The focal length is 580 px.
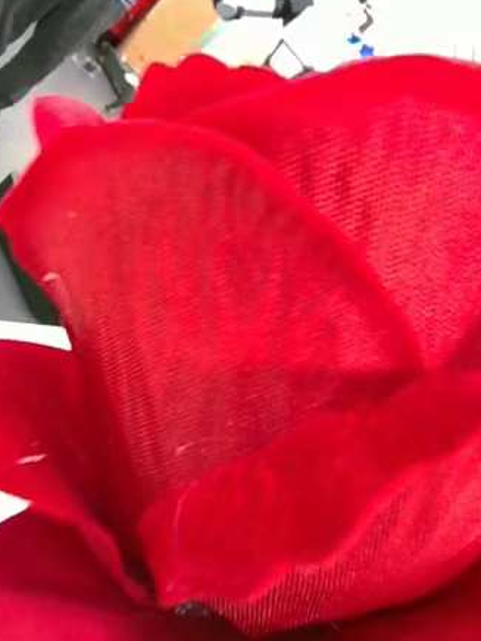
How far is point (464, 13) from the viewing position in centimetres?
378.8

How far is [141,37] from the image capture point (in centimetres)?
466.1

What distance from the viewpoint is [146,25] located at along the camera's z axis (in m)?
4.621

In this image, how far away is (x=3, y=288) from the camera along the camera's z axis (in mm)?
2114

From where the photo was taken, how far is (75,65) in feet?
14.481
